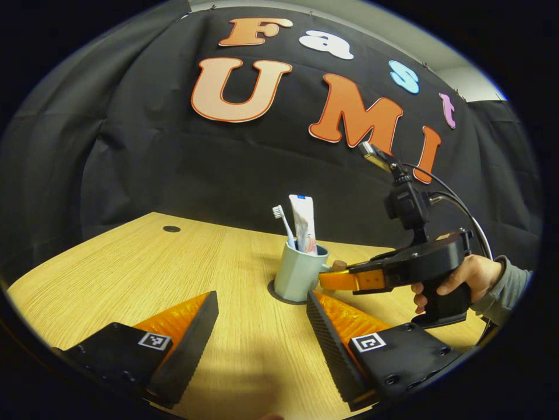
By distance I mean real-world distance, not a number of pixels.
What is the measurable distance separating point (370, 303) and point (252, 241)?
0.401 m

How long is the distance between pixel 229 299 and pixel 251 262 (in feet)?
0.555

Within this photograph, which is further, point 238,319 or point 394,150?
point 394,150

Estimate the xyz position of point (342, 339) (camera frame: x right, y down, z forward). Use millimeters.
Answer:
(37, 82, 77)

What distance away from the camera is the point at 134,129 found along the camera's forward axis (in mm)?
479

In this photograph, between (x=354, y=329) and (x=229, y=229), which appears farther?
(x=229, y=229)

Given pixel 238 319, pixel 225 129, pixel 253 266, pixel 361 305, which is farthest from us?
pixel 225 129

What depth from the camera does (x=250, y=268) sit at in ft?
1.353

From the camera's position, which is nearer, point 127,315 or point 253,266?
point 127,315

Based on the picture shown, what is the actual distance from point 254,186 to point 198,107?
15.01 inches

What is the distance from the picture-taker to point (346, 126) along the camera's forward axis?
58.4cm

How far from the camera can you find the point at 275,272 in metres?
0.420

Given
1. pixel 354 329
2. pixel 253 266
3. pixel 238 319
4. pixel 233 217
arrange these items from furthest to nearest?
1. pixel 233 217
2. pixel 253 266
3. pixel 238 319
4. pixel 354 329

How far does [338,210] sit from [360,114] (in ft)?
1.423

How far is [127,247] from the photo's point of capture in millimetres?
323

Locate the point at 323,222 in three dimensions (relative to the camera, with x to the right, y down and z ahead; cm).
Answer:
(16.9, 5.4, 70.1)

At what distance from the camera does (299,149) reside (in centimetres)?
59.8

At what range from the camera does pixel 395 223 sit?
0.741 metres

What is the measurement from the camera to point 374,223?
0.726 meters

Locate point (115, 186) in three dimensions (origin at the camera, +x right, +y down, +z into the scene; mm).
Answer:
(-627, -112, 504)

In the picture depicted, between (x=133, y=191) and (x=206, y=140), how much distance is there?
362 mm

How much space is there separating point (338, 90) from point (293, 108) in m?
0.207

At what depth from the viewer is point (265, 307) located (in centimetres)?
28.3
